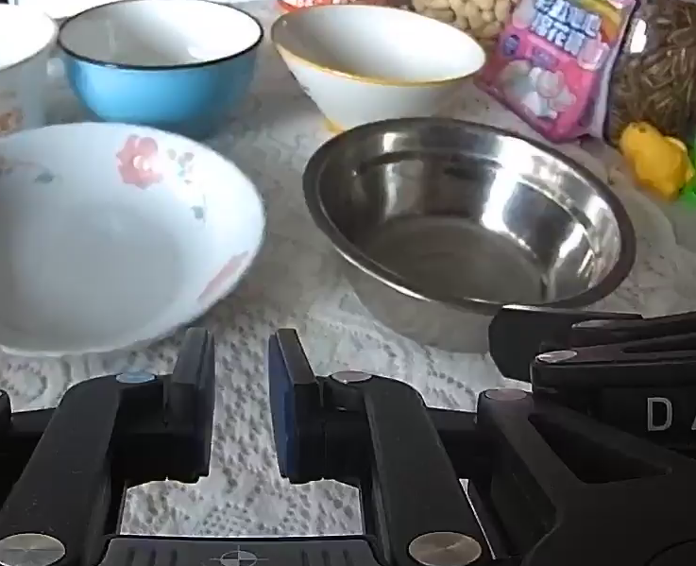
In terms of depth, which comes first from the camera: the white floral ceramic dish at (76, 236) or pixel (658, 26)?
the white floral ceramic dish at (76, 236)

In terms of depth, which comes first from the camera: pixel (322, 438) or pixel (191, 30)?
pixel (322, 438)

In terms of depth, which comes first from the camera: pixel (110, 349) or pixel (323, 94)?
pixel (110, 349)

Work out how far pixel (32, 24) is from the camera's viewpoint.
42.8cm

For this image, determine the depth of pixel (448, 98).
45.5cm

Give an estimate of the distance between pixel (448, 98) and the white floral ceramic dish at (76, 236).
25.3cm

